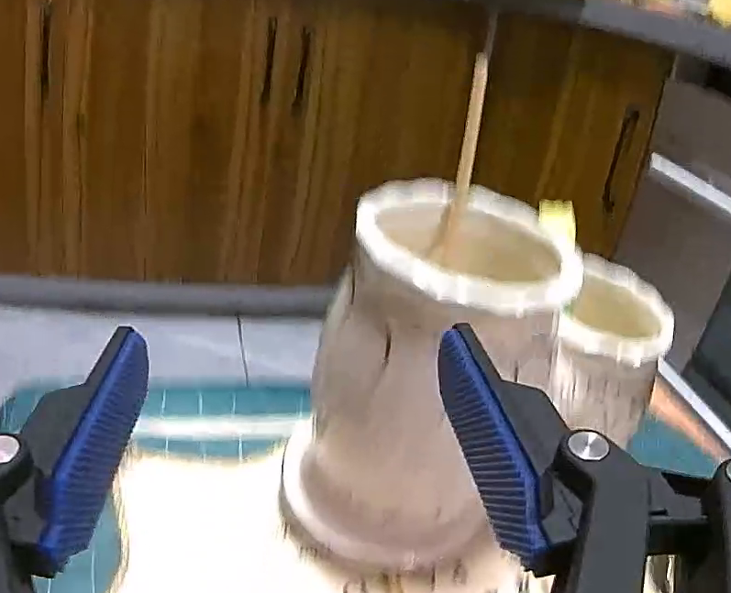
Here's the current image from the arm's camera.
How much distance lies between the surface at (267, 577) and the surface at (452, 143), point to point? 40.6 inches
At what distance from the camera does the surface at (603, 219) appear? 30.6 inches
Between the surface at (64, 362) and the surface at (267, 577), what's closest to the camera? the surface at (267, 577)
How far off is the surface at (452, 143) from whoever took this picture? 44.6 inches
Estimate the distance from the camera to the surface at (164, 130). 37.2 inches
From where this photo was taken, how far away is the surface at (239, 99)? 37.6 inches
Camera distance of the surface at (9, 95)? 32.1 inches
